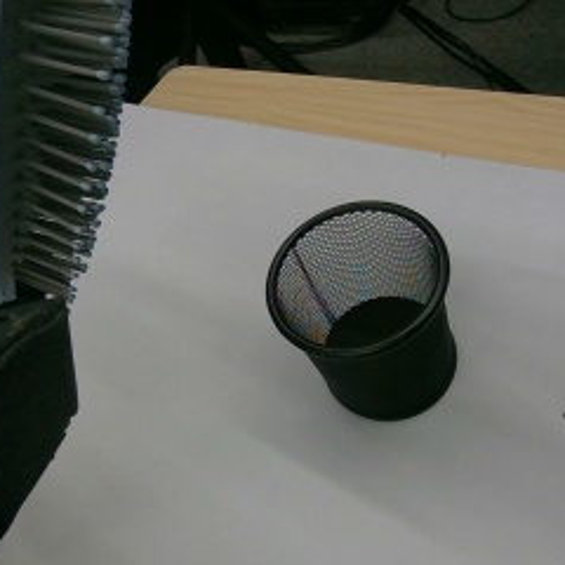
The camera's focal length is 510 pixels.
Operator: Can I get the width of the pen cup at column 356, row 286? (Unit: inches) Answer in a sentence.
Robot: From the image, the width of the pen cup at column 356, row 286 is estimated at 3.2 in.
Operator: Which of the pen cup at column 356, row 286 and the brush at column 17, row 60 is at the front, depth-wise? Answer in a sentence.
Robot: From the camera's viewpoint, the closer of the pen cup at column 356, row 286 and the brush at column 17, row 60 is the brush.
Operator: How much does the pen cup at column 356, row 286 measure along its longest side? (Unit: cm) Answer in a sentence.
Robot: In the real world, the longest dimension of the pen cup at column 356, row 286 is about 12.4 cm.
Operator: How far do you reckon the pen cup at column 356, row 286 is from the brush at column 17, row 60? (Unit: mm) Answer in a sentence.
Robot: distance from the pen cup at column 356, row 286 to the brush at column 17, row 60 is roughly 250 mm
